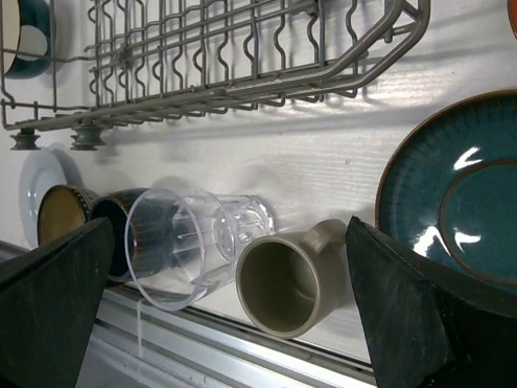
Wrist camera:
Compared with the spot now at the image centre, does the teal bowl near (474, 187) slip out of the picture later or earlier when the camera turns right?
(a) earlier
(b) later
b
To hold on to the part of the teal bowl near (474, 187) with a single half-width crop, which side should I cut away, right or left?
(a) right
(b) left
b
